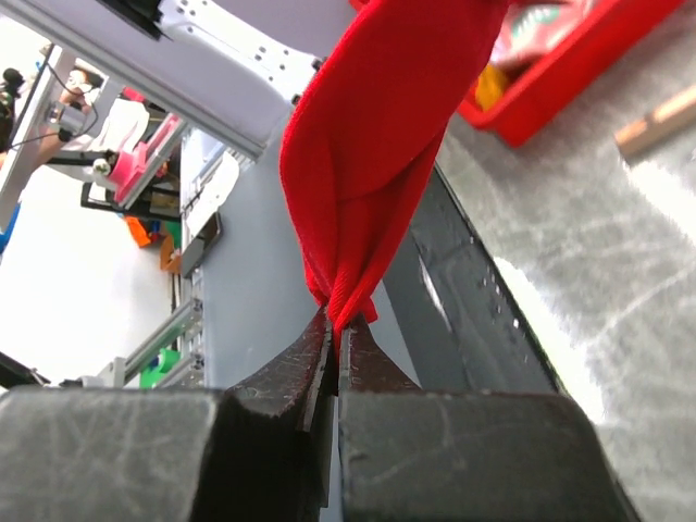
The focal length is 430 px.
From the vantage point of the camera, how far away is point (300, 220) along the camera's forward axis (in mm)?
126

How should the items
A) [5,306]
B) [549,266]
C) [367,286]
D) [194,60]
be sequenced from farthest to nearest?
[5,306], [194,60], [549,266], [367,286]

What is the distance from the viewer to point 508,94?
0.39m

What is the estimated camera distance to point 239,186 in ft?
2.87

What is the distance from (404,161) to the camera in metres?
0.13

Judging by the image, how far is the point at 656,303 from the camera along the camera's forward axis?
32.4cm

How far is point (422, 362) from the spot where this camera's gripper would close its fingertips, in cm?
31.3

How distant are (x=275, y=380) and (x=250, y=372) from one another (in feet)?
1.95

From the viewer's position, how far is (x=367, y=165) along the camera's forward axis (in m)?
0.13

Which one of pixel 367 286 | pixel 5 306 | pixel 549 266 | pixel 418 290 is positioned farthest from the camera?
pixel 5 306

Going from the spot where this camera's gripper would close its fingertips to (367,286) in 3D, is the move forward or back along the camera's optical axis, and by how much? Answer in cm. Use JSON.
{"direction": "back", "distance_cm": 2.1}

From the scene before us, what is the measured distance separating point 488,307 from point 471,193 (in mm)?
137

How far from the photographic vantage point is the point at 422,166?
5.23 inches

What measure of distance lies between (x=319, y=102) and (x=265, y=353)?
55.6 centimetres

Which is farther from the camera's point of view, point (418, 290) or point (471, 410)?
point (418, 290)

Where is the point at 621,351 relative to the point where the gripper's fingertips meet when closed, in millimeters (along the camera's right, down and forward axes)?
(211, 54, 179)

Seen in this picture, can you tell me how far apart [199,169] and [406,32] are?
1045 millimetres

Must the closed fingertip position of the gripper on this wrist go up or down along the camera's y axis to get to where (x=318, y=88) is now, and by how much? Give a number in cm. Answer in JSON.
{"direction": "up", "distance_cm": 6.4}

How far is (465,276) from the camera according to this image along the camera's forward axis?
0.44m

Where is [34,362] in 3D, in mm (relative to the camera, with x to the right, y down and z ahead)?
(-1476, 477, 1936)

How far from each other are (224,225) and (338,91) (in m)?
0.79

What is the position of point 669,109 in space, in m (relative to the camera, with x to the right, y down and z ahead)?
(0.254, -0.121, 0.343)

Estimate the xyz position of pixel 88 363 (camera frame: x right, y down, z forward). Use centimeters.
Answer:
(-131.8, 51.8, 208.5)

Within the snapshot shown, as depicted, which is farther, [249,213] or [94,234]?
[94,234]

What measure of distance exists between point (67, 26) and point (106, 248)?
2.18 m

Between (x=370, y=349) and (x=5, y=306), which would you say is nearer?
(x=370, y=349)

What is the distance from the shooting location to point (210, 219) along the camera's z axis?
88.2cm
